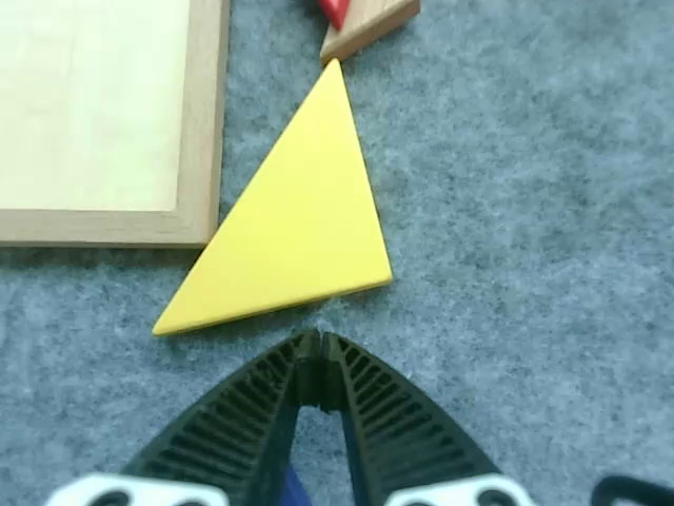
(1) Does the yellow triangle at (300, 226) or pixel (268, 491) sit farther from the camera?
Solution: the yellow triangle at (300, 226)
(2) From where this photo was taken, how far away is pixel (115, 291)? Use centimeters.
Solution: 14.0 centimeters
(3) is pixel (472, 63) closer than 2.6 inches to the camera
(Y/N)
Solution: N
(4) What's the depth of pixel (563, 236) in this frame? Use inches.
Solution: 5.4 inches
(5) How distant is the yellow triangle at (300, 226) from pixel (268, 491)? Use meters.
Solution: 0.068 meters
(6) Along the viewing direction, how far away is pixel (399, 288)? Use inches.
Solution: 5.4 inches
